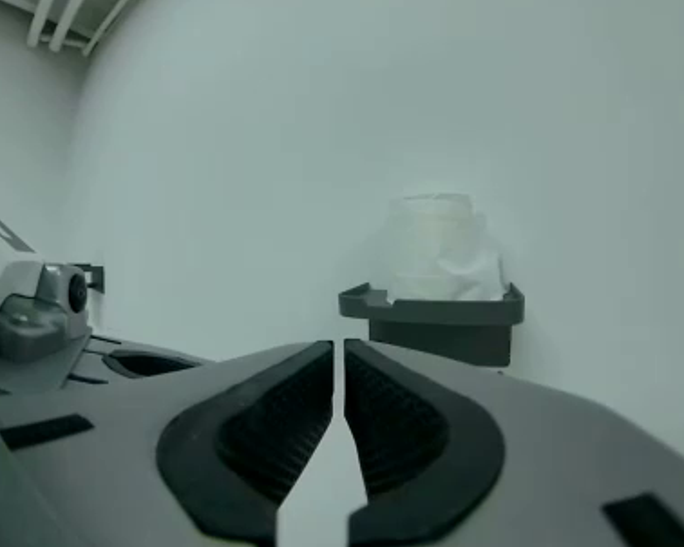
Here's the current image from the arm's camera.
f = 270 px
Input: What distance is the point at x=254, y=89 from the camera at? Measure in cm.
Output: Approximately 42.3 cm.
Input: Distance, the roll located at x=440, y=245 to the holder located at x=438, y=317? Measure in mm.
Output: Best guess: 62 mm.
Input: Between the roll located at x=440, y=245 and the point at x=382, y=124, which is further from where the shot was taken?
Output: That would be the point at x=382, y=124.
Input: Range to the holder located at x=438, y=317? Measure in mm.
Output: Close to 231 mm.
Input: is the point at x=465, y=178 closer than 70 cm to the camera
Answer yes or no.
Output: yes
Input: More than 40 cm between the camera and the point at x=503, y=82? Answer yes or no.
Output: no
